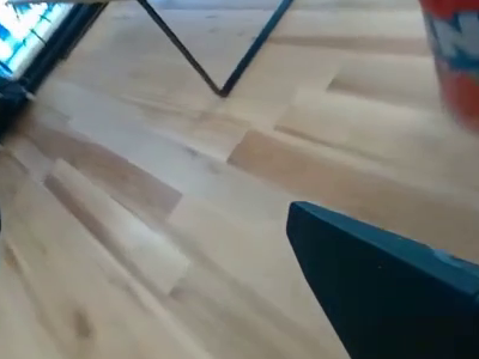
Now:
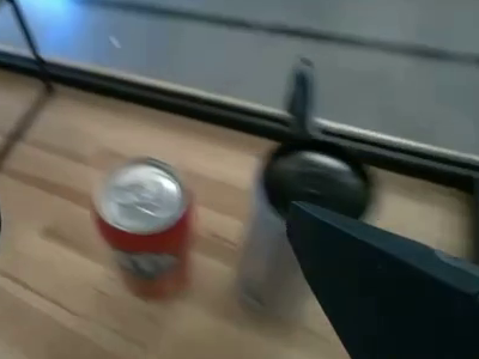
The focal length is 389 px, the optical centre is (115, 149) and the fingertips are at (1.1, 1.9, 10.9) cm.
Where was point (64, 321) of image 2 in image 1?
[361, 166]
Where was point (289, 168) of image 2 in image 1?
out of view
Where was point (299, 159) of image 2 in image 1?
out of view
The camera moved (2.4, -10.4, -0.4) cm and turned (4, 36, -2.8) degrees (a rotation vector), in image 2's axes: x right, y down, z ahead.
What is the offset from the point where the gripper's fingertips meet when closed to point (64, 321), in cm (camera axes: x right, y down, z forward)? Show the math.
Match in image 1: (361, 166)
Lens distortion: small
Corrected for the turn = (361, 166) rotated by (-4, -36, 2.8) degrees = (89, 194)
Disparity in y = 194 - 321 = -127 px
Pixels from centre = 194 - 149 = 45 px
Depth = (focal length * move down - pixels from centre * move ahead) / disparity = (389 * (-10.4) - 45 * (-0.4)) / (-127) = (-4045.6 - (-18)) / (-127) = -4027.6 / (-127) = 31.7 cm
Right of the camera = (x - centre x) * depth / focal length = (64 - 115) * 31.7 / 389 = -4.2 cm
Down from the camera = (y - centre y) * depth / focal length = (321 - 149) * 31.7 / 389 = 14.0 cm
From the fingertips = (right, down, depth) - fingertips = (-4.2, 14.0, 31.7) - (1.1, 1.9, 10.9) = (-5.3, 12.1, 20.8) cm
Is that point where the fingertips would close? no
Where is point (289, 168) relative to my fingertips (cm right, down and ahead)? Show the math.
Match in image 1: out of view, so can't triangulate
Estimated depth ≈ 20.0 cm
Right of the camera = (x - centre x) * depth / focal length = (289 - 115) * 20.0 / 389 = 8.9 cm
Down from the camera = (y - centre y) * depth / focal length = (168 - 149) * 20.0 / 389 = 1.0 cm
From the fingertips = (right, down, depth) - fingertips = (8.9, 1.0, 20.0) - (1.1, 1.9, 10.9) = (7.8, -0.9, 9.1) cm
Is that point where the fingertips would close? no
